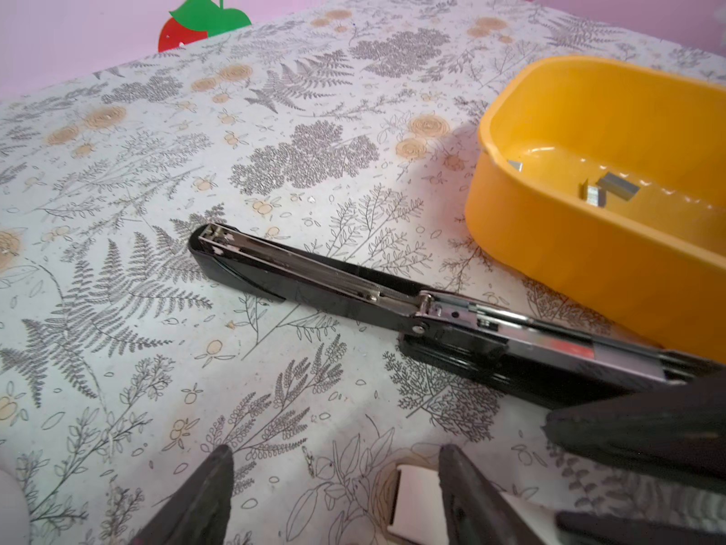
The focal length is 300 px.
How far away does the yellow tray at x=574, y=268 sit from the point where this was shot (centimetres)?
17.7
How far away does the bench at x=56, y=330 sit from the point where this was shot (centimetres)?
16.8
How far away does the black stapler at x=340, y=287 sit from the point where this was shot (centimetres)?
16.5
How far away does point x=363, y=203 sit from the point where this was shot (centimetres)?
24.3
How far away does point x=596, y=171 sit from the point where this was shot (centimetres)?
26.9
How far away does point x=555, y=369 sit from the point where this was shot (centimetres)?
15.8
